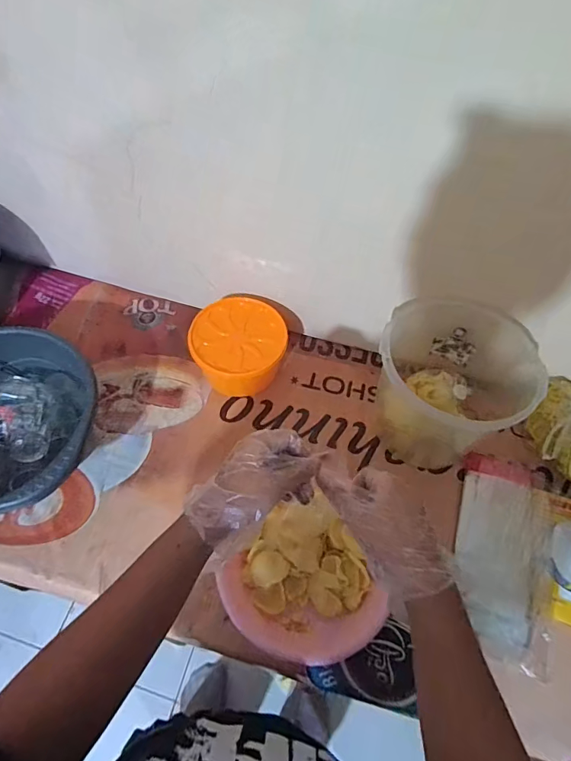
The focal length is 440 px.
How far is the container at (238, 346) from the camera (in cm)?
92.2
